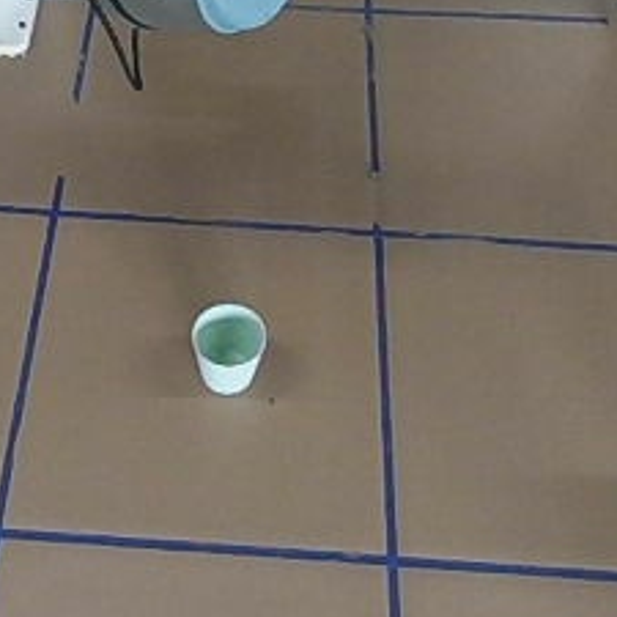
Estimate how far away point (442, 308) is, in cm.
118.0
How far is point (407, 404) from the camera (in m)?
1.103
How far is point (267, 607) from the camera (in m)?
0.982
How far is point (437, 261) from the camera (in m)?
1.216
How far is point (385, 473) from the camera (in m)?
1.058
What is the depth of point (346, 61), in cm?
139.6
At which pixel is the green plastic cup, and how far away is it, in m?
(228, 338), 1.122 m
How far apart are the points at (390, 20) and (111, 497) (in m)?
0.802
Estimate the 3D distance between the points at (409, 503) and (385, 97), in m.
0.570
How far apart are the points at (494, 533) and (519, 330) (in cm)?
24.7
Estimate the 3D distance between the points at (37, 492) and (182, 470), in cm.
15.2
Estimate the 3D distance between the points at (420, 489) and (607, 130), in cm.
58.6
